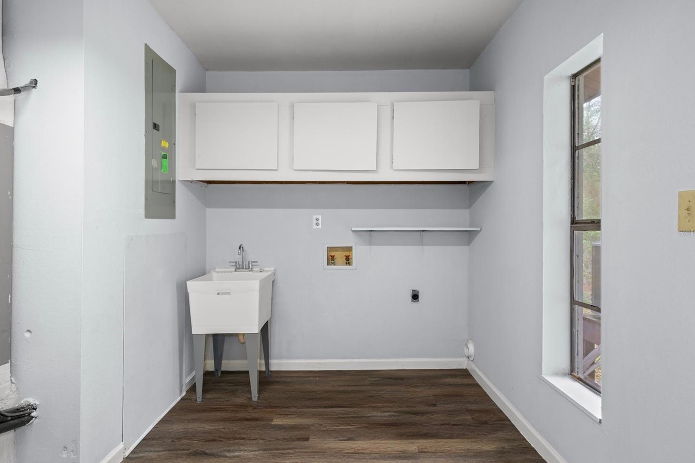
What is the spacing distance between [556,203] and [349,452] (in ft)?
5.84

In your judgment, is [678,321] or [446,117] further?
[446,117]

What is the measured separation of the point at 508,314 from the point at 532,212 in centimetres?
74

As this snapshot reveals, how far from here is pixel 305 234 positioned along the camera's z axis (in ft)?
11.8

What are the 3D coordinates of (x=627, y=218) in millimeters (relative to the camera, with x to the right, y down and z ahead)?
(1077, -49, 1604)

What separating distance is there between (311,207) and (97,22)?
2019 millimetres

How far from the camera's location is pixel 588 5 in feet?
6.06

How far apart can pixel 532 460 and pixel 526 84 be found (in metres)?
2.13

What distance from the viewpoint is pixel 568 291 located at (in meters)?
2.27

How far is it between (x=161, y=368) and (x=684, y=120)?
293 cm

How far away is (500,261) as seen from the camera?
290 cm

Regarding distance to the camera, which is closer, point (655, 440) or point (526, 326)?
point (655, 440)

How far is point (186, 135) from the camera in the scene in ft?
10.0

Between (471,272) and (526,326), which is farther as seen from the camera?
(471,272)

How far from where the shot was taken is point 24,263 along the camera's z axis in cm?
186

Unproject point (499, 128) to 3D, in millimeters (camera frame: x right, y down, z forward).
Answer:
(1094, -739, 2984)

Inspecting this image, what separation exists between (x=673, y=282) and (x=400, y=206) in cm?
236

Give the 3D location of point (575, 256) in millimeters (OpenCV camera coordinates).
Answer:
(1227, 132, 2236)

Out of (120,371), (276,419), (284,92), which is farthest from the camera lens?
(284,92)

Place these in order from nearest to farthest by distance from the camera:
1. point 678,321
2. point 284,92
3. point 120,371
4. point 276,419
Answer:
point 678,321 < point 120,371 < point 276,419 < point 284,92

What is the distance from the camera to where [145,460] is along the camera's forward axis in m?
2.20

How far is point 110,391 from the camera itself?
6.88ft

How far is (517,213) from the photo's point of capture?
8.55 ft
